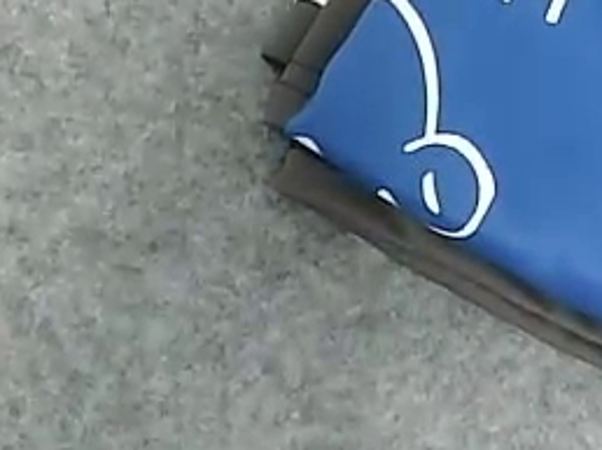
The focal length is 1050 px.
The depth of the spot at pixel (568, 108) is 27 cm.
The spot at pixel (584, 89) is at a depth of 27 cm.
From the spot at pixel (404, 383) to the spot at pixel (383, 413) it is 1 cm.
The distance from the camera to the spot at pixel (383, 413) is 28 cm.
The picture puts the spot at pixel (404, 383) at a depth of 28 cm.
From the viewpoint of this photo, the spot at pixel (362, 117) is 26 cm away.
